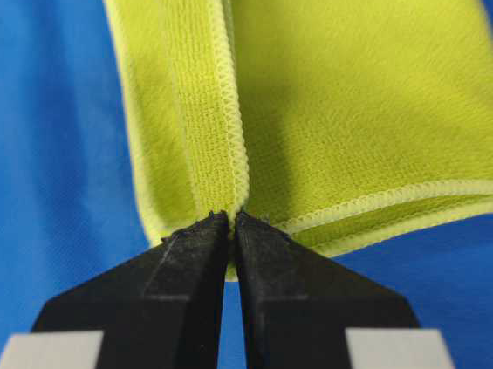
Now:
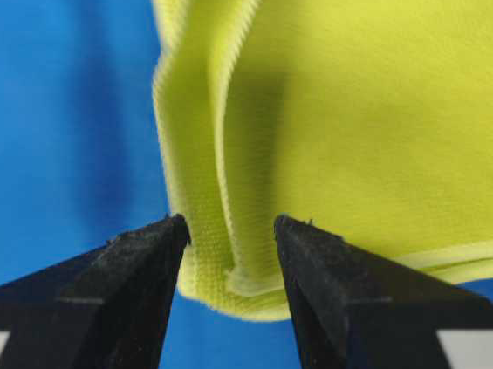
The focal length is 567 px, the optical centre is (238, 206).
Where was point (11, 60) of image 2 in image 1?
out of view
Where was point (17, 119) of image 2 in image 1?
out of view
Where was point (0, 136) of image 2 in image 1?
out of view
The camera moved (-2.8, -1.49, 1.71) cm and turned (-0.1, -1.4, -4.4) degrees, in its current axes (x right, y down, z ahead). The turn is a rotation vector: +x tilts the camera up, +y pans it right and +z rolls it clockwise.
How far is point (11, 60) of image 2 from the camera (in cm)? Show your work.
Same point in image 1: out of view, so can't triangulate
Estimated depth ~ 22.5 cm
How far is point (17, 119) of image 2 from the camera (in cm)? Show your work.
Same point in image 1: out of view, so can't triangulate
Estimated depth ~ 22.3 cm
